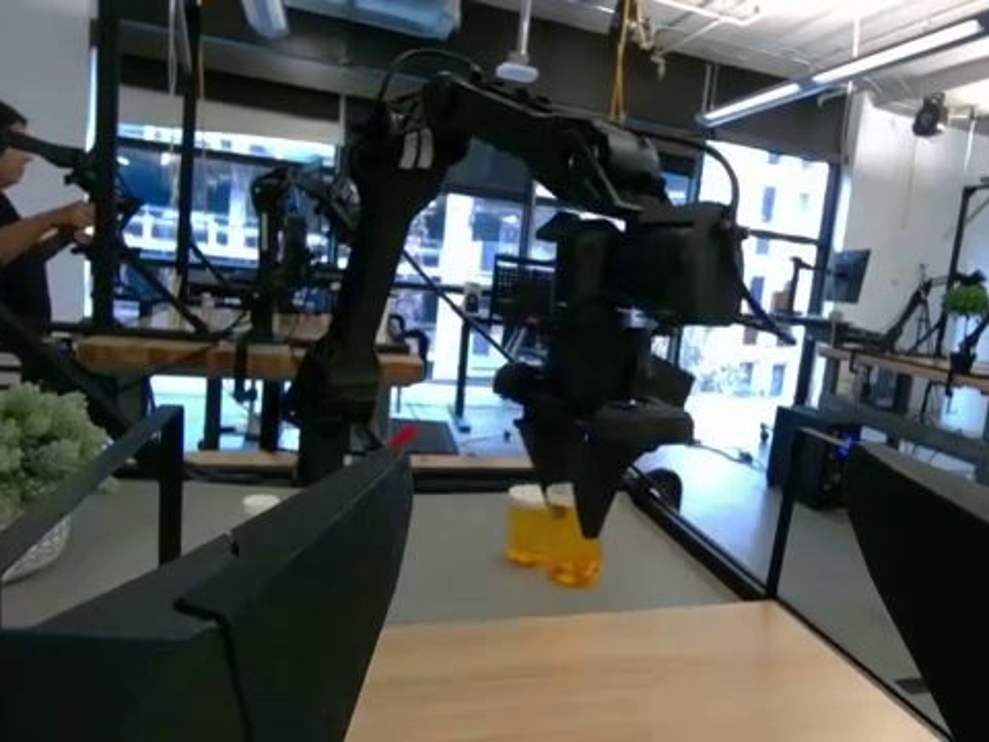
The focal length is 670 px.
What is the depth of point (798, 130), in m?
4.51
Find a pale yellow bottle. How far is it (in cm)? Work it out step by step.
Position in the image: (532, 538)
Edges: (526, 566), (532, 486)
Size in pixels = sqrt((532 - 526)**2 + (566 - 486)**2) = 80 px
True size ~ 6.9 cm
Distance = focal length * true size / size in pixels = 670 * 6.9 / 80 = 57.8 cm
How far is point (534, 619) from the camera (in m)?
0.48
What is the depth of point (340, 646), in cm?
8.0
